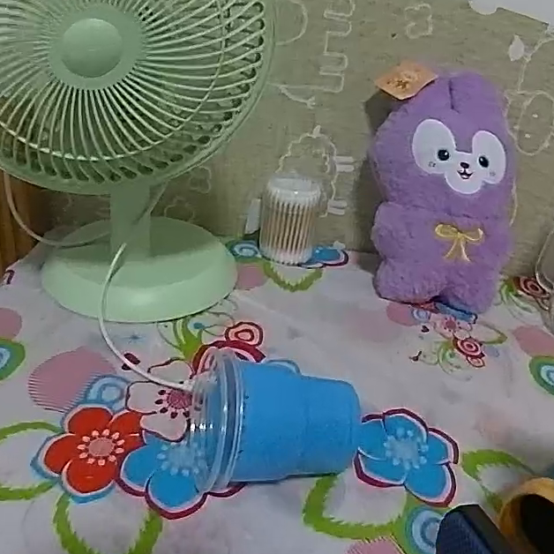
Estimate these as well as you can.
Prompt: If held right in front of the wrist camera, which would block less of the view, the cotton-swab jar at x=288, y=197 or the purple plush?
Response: The cotton-swab jar.

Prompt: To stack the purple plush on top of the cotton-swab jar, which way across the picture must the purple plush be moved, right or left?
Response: Left.

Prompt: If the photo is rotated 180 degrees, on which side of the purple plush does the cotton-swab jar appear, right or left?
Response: Right.

